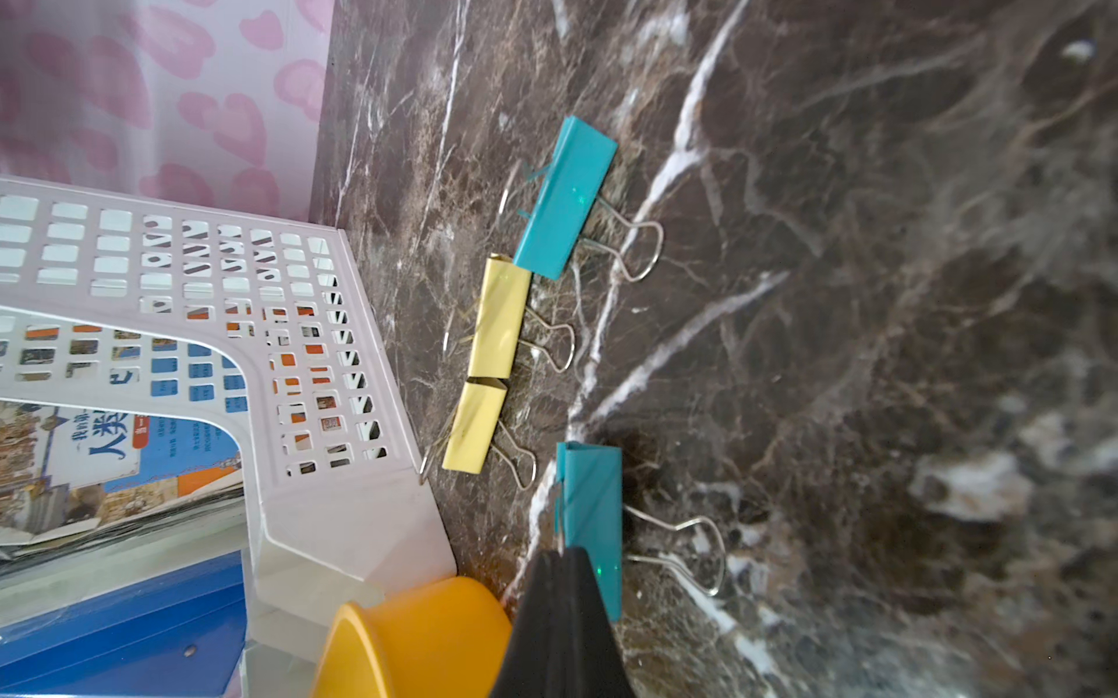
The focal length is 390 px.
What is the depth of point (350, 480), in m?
0.236
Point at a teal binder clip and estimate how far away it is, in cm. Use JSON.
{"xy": [587, 469], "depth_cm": 13.1}
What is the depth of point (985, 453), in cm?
7.7
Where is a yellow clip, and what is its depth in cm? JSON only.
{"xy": [506, 280], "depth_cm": 17.0}
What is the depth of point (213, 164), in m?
0.449
